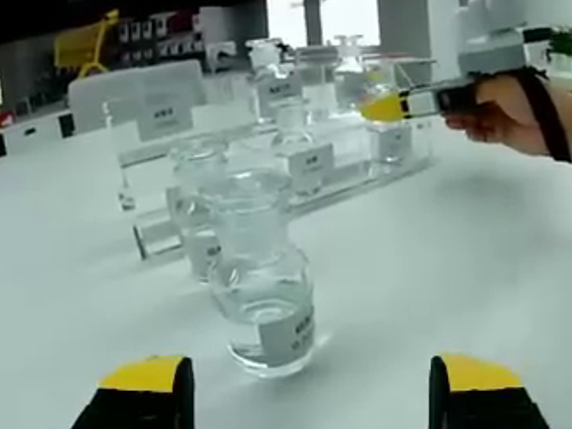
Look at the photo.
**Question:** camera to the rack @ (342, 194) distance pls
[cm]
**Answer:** The rack @ (342, 194) lies at roughly 35.5 cm from the camera.

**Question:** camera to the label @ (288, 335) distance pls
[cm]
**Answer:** The label @ (288, 335) lies at roughly 15.4 cm from the camera.

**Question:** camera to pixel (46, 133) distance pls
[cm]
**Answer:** Pixel (46, 133) lies at roughly 189.5 cm from the camera.

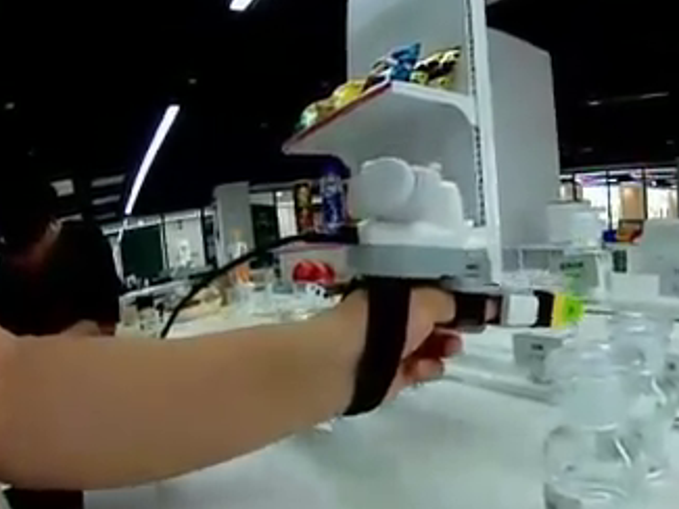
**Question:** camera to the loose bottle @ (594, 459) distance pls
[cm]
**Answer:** The loose bottle @ (594, 459) lies at roughly 12.7 cm from the camera.

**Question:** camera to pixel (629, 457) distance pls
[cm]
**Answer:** Pixel (629, 457) lies at roughly 12.4 cm from the camera.

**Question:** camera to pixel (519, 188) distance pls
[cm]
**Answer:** Pixel (519, 188) lies at roughly 309.3 cm from the camera.

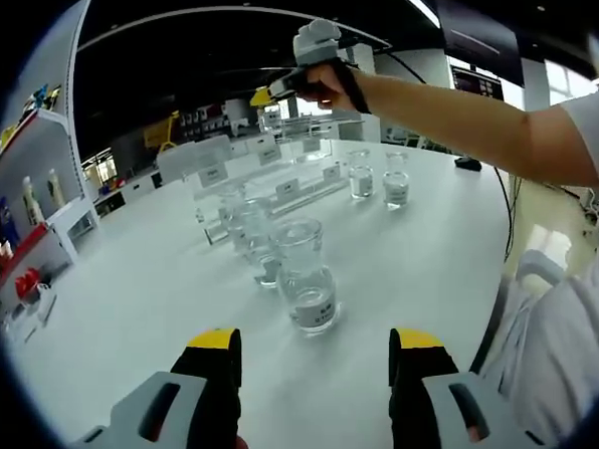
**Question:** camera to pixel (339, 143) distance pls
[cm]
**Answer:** Pixel (339, 143) lies at roughly 105.0 cm from the camera.

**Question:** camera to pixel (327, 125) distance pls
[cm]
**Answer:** Pixel (327, 125) lies at roughly 292.5 cm from the camera.

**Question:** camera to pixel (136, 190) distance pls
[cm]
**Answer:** Pixel (136, 190) lies at roughly 176.7 cm from the camera.

